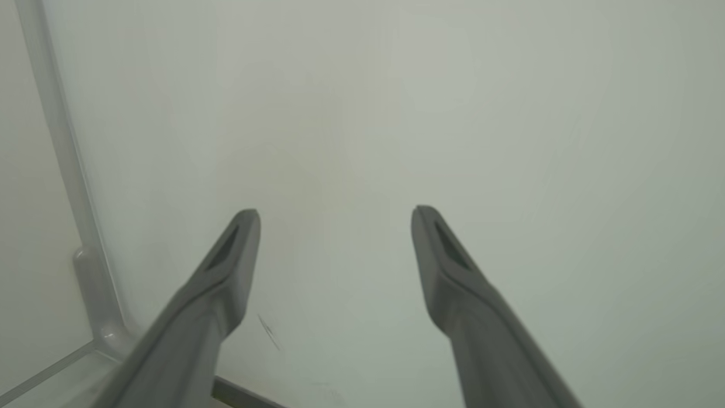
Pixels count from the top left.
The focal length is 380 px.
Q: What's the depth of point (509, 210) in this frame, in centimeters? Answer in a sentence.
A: The distance between the lens and point (509, 210) is 31.6 cm.
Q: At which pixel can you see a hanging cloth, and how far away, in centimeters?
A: I can't see the hanging cloth here.
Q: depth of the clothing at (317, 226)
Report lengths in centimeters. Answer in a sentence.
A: I'd need a view that shows the clothing, and this one doesn't.
